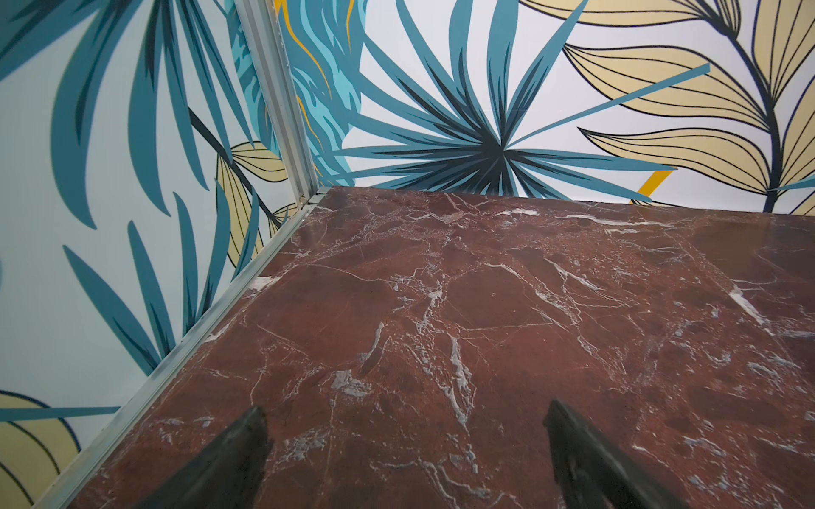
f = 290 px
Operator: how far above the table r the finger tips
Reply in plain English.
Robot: The drop is 107 mm.
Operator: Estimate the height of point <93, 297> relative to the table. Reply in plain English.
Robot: It's 45 mm up.
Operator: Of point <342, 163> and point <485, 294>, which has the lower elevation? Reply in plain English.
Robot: Point <485, 294> is lower.
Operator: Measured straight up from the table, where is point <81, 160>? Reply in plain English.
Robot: Its height is 131 mm.
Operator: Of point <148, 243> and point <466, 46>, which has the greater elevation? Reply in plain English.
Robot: Point <466, 46> is higher.
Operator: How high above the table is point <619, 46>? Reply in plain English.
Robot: It's 164 mm up.
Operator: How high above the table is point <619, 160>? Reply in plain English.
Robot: Its height is 44 mm.
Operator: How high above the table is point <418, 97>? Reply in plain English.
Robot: It's 115 mm up.
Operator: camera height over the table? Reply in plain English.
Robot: The camera is at 206 mm.
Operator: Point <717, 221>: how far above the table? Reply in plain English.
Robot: It's 0 mm up.
